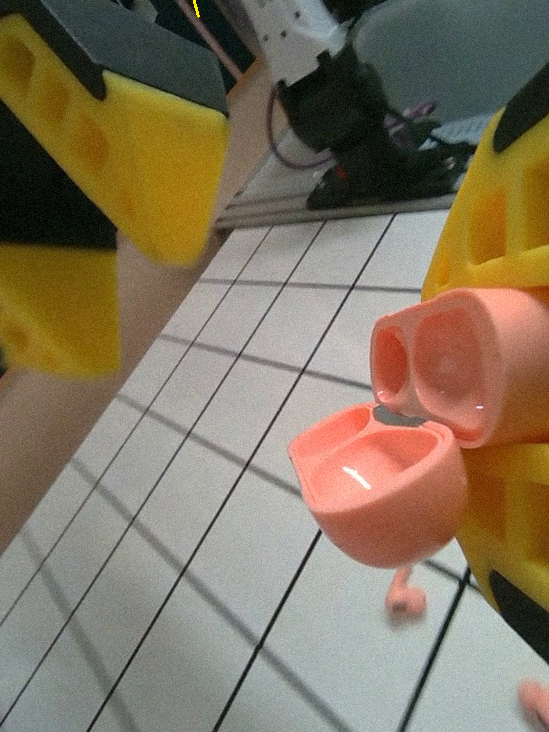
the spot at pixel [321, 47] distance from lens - 16 inches
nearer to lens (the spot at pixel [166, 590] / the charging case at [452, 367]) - the charging case at [452, 367]
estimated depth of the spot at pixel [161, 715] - 12 inches
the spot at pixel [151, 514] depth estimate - 17 inches
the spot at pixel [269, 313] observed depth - 20 inches
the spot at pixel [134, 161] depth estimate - 4 inches
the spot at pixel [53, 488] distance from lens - 22 inches
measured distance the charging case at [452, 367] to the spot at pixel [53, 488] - 24 inches
